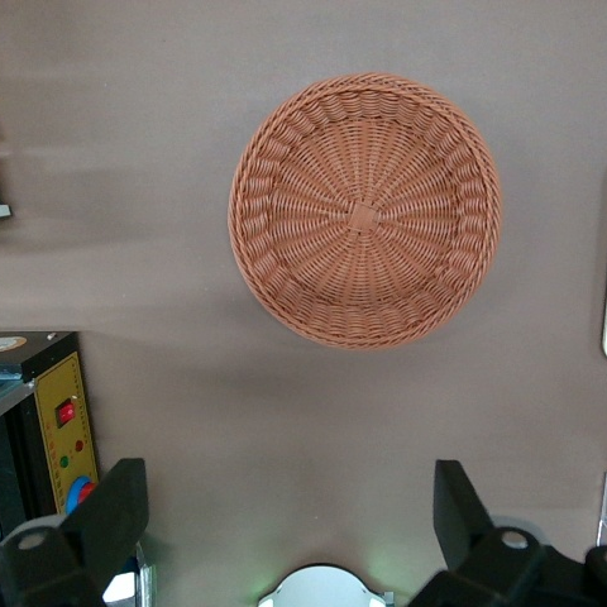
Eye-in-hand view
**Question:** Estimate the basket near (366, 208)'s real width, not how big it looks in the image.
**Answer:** about 289 mm

